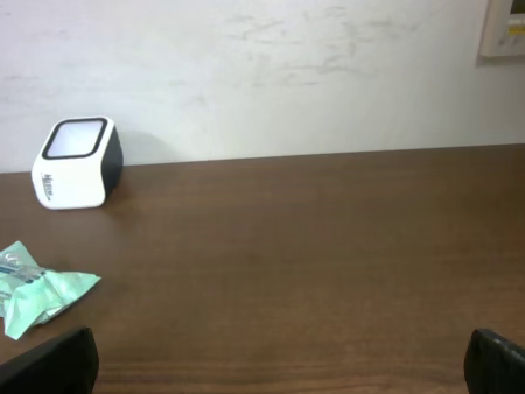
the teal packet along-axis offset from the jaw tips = 0.193 m
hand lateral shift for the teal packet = 0.239 m to the left
